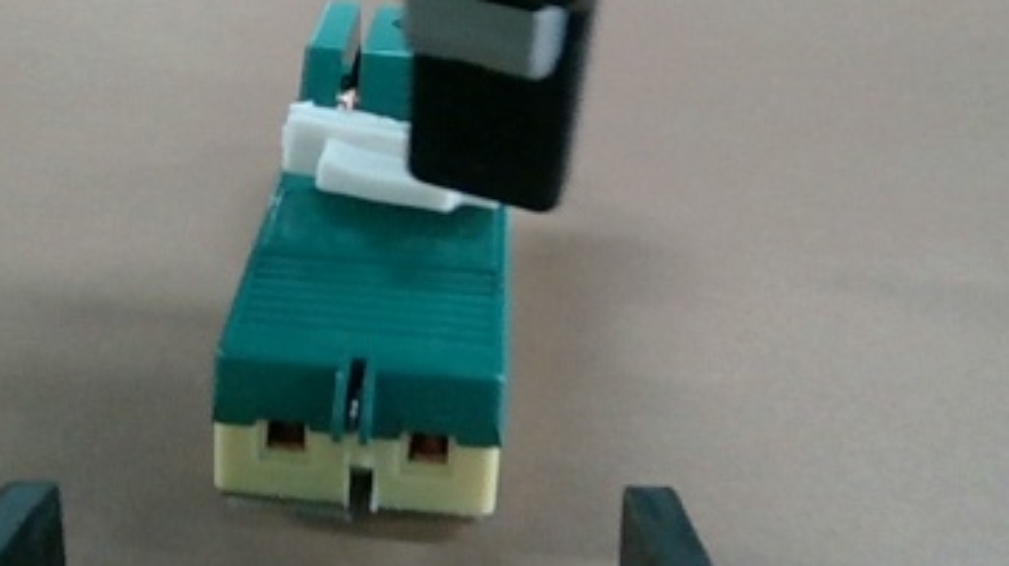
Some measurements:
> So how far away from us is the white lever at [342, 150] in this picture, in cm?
17.9cm
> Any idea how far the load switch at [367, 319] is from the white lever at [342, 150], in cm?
2.9cm
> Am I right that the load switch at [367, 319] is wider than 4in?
no
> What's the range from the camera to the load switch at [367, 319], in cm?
16.6cm
